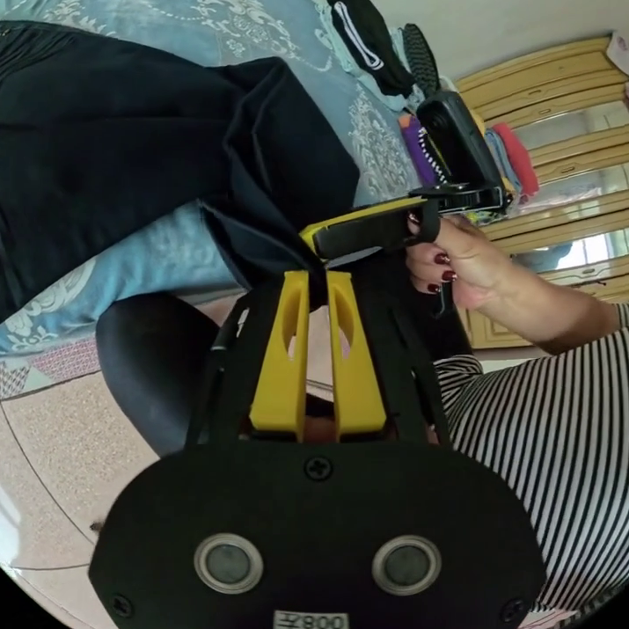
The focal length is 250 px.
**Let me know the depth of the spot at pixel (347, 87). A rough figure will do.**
The spot at pixel (347, 87) sits about 56 centimetres away.

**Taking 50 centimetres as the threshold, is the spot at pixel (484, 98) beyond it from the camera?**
yes

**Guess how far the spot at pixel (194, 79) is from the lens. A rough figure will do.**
I'd estimate 21 centimetres.

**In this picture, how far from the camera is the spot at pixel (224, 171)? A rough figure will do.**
Around 25 centimetres.

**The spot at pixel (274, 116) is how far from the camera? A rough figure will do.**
Estimated at 27 centimetres.

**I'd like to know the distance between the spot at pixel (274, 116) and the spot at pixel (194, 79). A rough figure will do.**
I get 13 centimetres.

